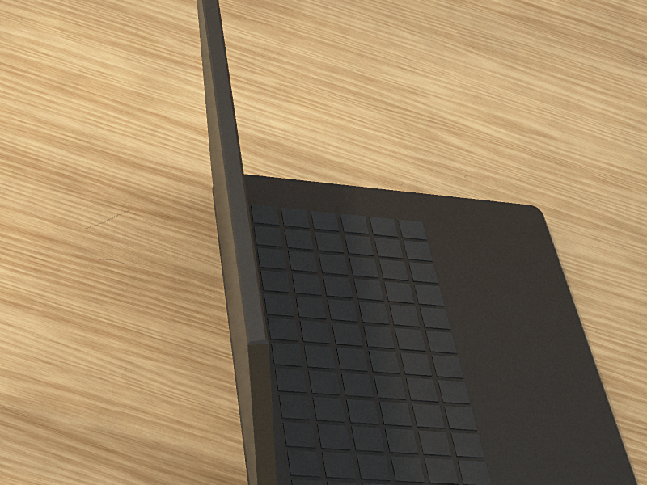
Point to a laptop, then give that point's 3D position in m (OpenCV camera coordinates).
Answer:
[398, 330], at (0.043, 0.051, 0.876)

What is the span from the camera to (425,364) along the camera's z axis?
0.862 meters

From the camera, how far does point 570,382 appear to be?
88.3 centimetres

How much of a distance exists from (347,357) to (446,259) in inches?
4.66

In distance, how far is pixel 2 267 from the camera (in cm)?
84.9

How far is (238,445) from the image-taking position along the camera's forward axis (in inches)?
31.47

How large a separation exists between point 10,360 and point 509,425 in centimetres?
27.5

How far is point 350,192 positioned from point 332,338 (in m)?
0.132

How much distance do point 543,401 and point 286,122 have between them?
10.70 inches

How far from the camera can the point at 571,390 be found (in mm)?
878

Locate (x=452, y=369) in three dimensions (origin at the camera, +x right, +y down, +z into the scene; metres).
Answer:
(0.074, 0.072, 0.864)

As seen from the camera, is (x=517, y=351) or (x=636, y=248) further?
(x=636, y=248)

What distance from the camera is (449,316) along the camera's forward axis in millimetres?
897

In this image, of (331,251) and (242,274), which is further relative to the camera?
(331,251)

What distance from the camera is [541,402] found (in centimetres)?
86.4

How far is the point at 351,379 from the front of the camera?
0.838 metres

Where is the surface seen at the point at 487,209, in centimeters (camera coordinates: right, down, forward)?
(10.6, -2.1, 98.1)
